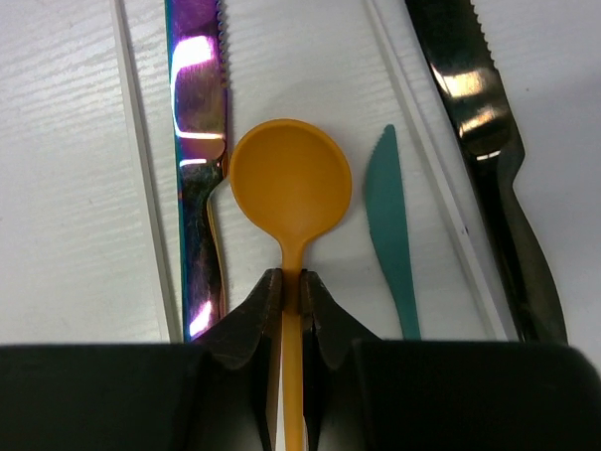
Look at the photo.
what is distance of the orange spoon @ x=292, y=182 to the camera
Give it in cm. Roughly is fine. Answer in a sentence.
The distance from the camera to the orange spoon @ x=292, y=182 is 13 centimetres.
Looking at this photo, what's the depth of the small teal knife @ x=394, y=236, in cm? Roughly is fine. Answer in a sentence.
The small teal knife @ x=394, y=236 lies at roughly 14 centimetres from the camera.
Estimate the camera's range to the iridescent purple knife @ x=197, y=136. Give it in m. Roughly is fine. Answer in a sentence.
The z-distance from the camera to the iridescent purple knife @ x=197, y=136 is 0.14 metres.
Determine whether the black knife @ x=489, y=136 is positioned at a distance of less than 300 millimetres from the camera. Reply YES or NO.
YES
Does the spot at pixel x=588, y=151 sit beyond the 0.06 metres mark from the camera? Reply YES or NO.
YES
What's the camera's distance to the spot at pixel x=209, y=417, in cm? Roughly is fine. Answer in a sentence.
Seen from the camera, the spot at pixel x=209, y=417 lies at a depth of 5 centimetres.
